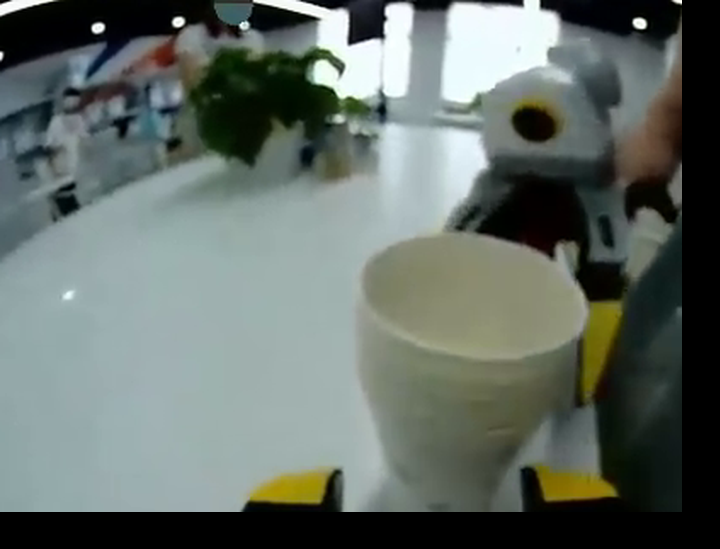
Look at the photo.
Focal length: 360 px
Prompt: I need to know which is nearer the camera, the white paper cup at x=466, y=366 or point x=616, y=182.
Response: the white paper cup at x=466, y=366

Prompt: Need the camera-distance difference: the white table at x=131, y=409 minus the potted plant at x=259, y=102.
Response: -41.6 cm

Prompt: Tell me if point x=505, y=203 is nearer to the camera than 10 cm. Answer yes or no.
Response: no

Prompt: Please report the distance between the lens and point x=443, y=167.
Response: 81.7 cm

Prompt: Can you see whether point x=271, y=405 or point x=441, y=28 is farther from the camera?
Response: point x=441, y=28

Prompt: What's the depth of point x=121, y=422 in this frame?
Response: 19.9 cm

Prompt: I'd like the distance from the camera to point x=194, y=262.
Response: 41.7 cm

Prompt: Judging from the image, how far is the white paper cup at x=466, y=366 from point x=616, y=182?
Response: 17.9 cm

